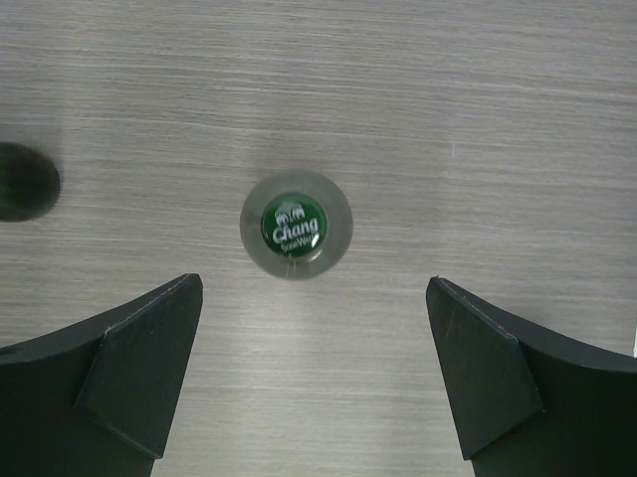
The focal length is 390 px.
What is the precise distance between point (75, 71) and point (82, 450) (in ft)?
1.08

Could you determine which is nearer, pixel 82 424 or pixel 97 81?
pixel 82 424

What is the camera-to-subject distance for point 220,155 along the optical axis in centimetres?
31.7

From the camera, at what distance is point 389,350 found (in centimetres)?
32.9

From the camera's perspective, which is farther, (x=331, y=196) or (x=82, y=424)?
(x=331, y=196)

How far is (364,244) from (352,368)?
0.10 m

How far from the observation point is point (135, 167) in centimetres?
31.5

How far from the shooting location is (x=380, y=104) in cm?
32.1

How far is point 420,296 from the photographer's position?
1.078 ft

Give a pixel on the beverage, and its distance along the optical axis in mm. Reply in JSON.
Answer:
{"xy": [297, 224], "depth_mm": 155}

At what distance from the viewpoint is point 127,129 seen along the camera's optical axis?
313 mm

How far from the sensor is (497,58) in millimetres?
324

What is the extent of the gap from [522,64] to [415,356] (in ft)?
0.86

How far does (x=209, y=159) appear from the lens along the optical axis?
12.48 inches

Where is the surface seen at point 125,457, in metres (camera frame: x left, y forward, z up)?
(0.046, 0.092, -0.053)

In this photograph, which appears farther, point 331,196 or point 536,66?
point 536,66

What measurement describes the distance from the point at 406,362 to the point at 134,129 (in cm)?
29.6

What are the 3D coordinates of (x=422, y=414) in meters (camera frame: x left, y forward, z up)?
(-0.088, 0.334, -0.153)
